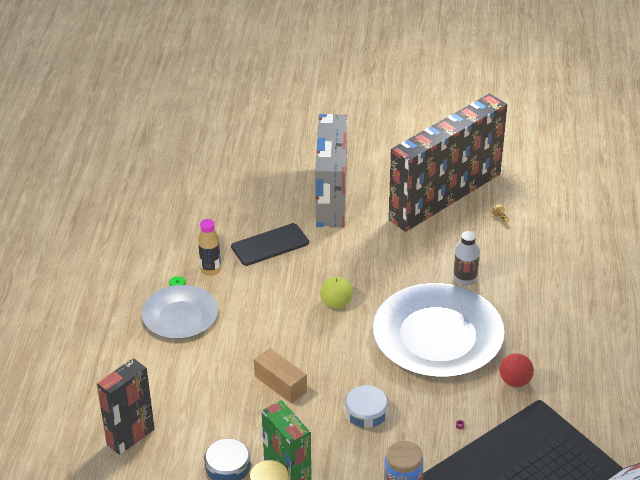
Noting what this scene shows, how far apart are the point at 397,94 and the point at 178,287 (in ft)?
2.836

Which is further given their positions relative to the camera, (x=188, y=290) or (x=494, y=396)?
(x=188, y=290)

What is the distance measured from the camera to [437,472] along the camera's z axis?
2576 mm

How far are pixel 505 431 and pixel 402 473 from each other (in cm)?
30.7

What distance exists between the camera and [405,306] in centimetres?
290.7

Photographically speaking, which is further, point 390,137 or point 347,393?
point 390,137

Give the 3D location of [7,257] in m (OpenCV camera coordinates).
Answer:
(-0.678, 0.038, 3.044)

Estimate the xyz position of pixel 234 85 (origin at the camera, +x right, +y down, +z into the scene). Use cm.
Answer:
(-21.5, -38.8, 352.1)

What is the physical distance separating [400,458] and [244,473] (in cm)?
31.6

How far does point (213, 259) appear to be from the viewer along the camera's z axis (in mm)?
2967

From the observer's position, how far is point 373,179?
127.42 inches

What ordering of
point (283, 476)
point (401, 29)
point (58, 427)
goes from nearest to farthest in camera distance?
1. point (283, 476)
2. point (58, 427)
3. point (401, 29)

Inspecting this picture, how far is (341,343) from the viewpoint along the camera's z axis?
284.2 centimetres

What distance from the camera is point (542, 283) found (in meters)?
2.971

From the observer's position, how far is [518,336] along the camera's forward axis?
2853 millimetres

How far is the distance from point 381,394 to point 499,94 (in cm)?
108.2

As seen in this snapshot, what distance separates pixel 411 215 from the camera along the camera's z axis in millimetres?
3077

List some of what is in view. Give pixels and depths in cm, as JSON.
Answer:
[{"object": "plate", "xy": [438, 329], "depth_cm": 286.4}, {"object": "block", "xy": [280, 375], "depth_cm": 270.9}]
